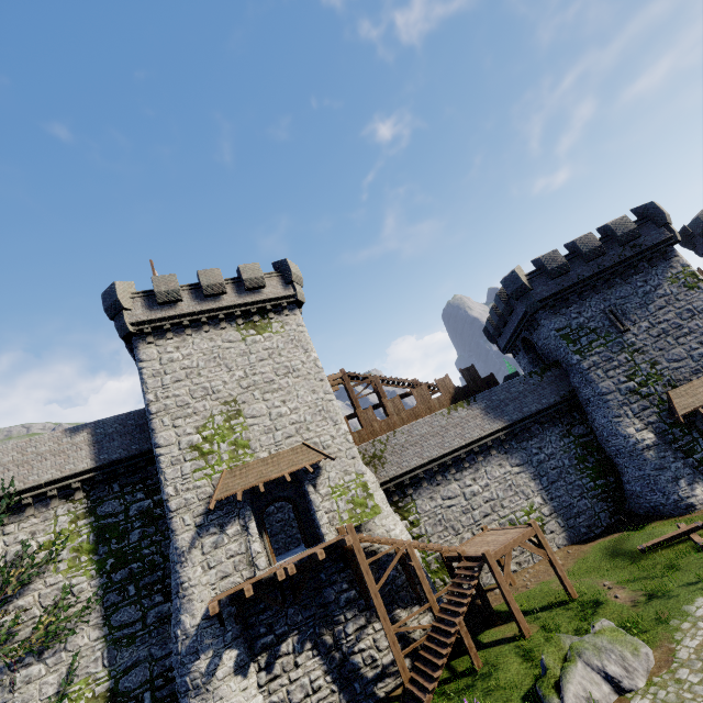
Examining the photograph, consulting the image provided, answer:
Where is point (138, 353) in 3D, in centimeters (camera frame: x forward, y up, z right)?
(1947, -9, -1177)

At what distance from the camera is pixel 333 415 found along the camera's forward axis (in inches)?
810

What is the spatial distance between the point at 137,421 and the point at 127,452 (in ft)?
5.69

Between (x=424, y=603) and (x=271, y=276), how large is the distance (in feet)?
67.0

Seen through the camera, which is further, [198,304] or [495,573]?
[198,304]

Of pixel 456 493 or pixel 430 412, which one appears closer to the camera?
pixel 456 493

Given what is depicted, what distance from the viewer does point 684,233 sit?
3300 centimetres

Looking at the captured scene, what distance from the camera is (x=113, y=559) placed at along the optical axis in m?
17.2

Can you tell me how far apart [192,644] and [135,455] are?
31.6ft

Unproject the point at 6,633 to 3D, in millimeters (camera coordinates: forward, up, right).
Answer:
(15156, -12149, -14896)

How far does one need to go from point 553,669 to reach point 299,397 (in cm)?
1525

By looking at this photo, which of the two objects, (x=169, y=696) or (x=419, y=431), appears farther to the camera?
(x=419, y=431)

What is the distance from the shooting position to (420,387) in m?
24.6

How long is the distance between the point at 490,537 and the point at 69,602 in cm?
1995

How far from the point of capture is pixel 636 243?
23875 millimetres

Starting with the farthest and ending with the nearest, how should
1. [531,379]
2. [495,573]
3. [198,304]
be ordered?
1. [531,379]
2. [198,304]
3. [495,573]

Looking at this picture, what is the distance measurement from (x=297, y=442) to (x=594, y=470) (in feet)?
62.3

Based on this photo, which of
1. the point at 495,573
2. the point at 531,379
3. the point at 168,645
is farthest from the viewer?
the point at 531,379

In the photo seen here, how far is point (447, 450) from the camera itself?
73.0 ft

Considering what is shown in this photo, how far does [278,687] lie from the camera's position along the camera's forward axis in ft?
47.2

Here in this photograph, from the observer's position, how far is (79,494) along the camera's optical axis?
59.1 ft

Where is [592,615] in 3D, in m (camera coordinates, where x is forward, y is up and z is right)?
(13.87, -10.42, 9.51)

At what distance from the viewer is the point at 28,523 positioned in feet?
56.0
